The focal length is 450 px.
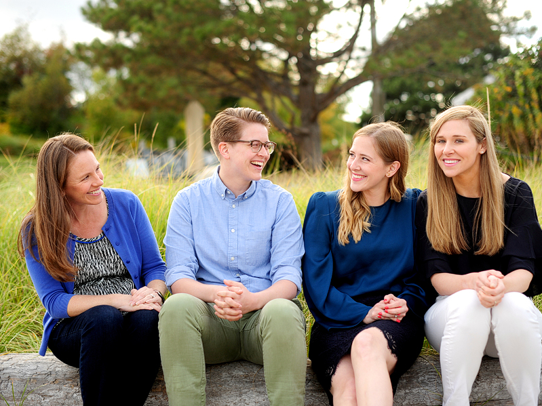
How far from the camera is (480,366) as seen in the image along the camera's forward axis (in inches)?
88.4

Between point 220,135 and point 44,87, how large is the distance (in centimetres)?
3042

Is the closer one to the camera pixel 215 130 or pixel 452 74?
pixel 215 130

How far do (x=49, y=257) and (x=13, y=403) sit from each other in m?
0.79

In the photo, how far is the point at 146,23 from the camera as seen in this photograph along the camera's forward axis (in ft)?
32.0

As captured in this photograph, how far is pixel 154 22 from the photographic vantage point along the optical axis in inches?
383

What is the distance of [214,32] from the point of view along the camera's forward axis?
934 centimetres

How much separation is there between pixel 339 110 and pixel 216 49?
1276 centimetres

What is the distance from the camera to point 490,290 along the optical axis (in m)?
1.91

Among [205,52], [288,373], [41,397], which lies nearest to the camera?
[288,373]

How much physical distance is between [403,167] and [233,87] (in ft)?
34.3

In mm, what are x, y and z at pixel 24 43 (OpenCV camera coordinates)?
(-17424, -11251, 32231)

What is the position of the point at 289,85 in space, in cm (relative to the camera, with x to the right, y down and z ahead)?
(50, -321, 1232)

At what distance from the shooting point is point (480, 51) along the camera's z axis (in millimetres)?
20332

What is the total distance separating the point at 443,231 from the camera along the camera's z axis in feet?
7.21

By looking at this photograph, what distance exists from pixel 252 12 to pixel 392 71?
11.0ft

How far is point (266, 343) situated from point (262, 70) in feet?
35.1

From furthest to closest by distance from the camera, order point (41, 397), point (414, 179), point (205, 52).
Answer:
point (205, 52)
point (414, 179)
point (41, 397)

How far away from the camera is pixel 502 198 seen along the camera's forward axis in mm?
2229

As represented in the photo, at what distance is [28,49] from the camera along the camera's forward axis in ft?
105

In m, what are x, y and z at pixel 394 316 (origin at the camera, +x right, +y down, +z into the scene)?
(0.57, 0.52, 2.07)

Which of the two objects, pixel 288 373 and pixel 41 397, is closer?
pixel 288 373

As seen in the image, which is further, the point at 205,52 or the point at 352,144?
the point at 205,52
